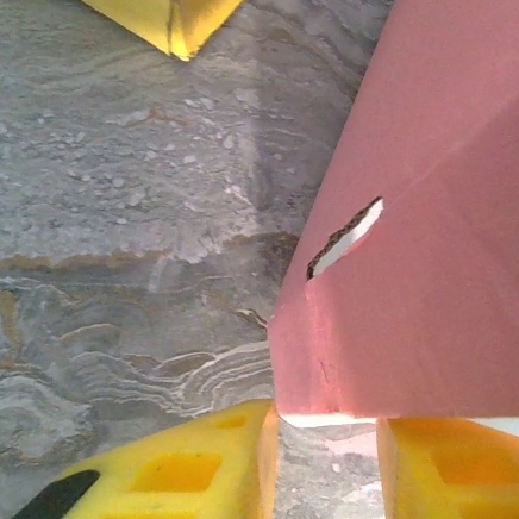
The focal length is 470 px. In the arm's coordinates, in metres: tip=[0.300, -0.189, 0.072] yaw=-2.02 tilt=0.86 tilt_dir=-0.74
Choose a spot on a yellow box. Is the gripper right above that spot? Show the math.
Yellow box: at (172, 4)
Spot straight below the gripper: (267, 424)
Offset right in the image: about -0.042 m
Offset up in the image: about 0.122 m
Image right, in the arm's axes = (cos(yaw), sin(yaw)) = (cos(-2.02), sin(-2.02)) = (-0.434, -0.901)
Image up, in the arm's axes = (-sin(yaw), cos(yaw)) = (0.901, -0.434)
Move = offset right * image right + offset up * image up = -0.042 * (-0.434, -0.901) + 0.122 * (0.901, -0.434) = (0.128, -0.015) m
New position = tip + move = (0.300, -0.189) + (0.128, -0.015) = (0.428, -0.204) m
Distance to move = sqrt(0.128^2 + (-0.015)^2) = 0.129 m
Lined up (within 0.02 m)? 0.129 >= 0.02, so no
